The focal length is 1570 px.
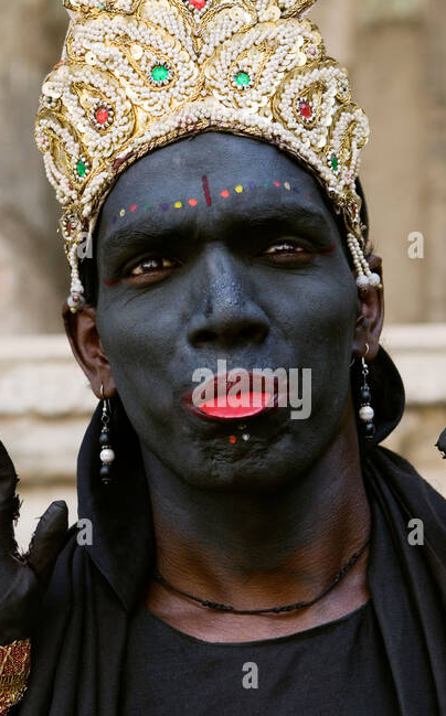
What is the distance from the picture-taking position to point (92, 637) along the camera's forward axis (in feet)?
6.71

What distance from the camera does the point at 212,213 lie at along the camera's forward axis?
197 cm

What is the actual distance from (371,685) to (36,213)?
469 centimetres

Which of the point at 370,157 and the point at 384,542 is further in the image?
the point at 370,157

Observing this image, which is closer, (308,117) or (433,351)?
(308,117)

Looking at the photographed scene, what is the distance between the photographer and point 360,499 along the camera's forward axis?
2.18 metres

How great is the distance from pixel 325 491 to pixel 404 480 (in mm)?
151

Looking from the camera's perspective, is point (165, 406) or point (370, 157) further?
point (370, 157)

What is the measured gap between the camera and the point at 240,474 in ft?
6.35

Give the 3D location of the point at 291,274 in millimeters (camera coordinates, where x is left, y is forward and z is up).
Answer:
(-88, 2009, 106)

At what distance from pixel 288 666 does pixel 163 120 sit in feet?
2.38

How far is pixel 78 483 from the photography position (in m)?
2.13

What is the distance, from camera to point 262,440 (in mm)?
1922

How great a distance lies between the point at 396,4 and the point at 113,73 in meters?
5.09

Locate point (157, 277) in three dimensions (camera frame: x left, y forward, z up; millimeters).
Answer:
(84, 2012, 102)

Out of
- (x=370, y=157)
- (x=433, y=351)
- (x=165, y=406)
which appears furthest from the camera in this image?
(x=370, y=157)

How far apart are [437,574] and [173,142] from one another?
2.16 ft

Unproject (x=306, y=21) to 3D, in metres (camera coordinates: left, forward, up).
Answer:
(-0.11, 2.16, 0.46)

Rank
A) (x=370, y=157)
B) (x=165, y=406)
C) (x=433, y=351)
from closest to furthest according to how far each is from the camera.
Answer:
(x=165, y=406) < (x=433, y=351) < (x=370, y=157)

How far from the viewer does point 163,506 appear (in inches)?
84.3

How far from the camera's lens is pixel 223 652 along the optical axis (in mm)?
2036

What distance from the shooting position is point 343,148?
84.9 inches

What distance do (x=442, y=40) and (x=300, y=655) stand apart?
5.06 m
